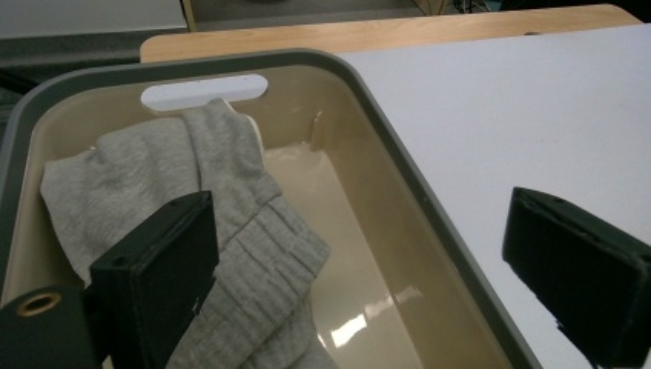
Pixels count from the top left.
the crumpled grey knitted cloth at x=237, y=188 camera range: 17.1 centimetres.
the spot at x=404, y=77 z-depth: 37.6 centimetres.
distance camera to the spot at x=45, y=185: 16.2 centimetres.
